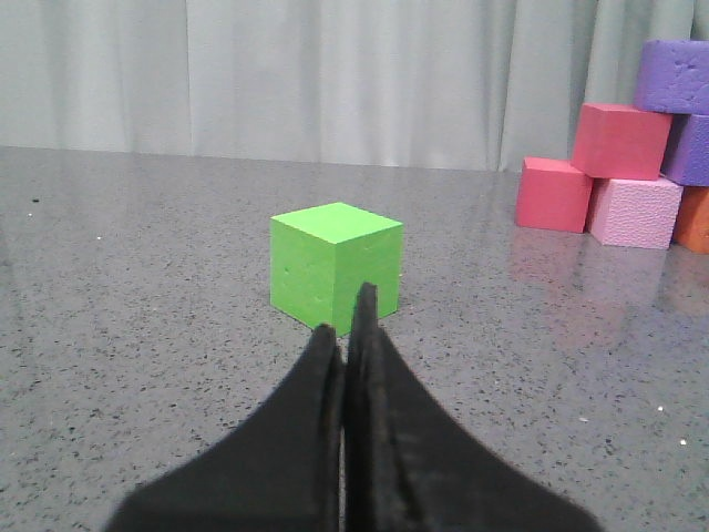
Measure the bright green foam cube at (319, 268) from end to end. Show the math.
Real span: about 8.2 cm
Edge pixels: (270, 268), (399, 268)
Span in pixels = 399 - 270 = 129 px
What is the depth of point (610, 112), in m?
0.480
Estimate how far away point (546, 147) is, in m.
0.783
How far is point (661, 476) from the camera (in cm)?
23.2
